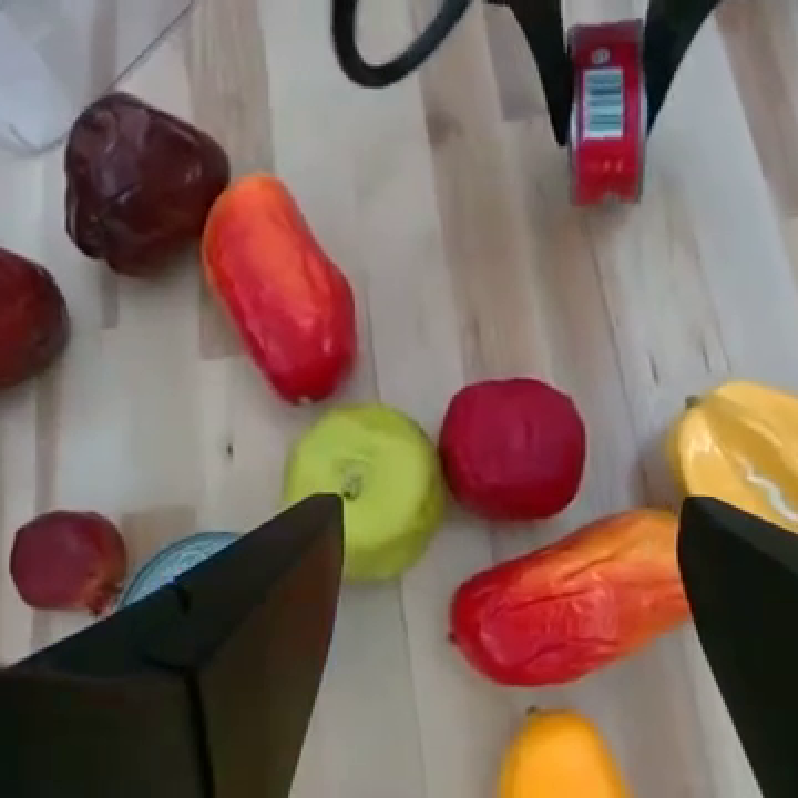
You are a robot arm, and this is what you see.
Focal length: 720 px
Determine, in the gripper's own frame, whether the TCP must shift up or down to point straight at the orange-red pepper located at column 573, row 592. The gripper should go down.
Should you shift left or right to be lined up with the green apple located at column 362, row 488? Going by the photo, left.
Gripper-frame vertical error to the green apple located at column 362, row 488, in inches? It's 3.1 in down.
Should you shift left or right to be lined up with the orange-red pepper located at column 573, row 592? Going by the photo, right.
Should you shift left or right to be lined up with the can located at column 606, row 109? Going by the photo, right.
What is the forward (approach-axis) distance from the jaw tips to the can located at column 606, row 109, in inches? Roughly 9.4 in.
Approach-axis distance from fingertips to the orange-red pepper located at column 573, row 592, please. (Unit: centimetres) I'd say 14.1 cm.
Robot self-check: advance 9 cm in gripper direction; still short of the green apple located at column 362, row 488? yes
